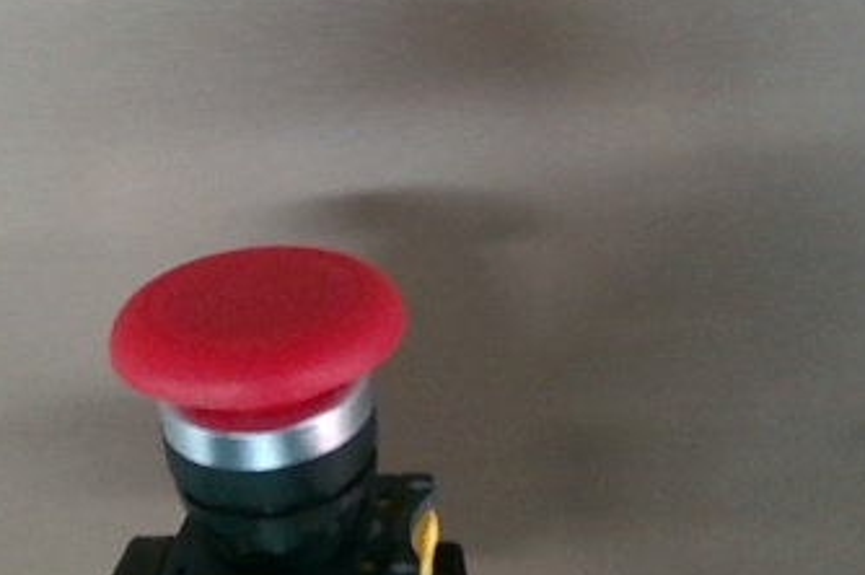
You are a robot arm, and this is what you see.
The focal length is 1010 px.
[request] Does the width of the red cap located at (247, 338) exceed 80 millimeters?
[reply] No.
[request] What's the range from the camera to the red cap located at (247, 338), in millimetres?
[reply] 126 millimeters from the camera.
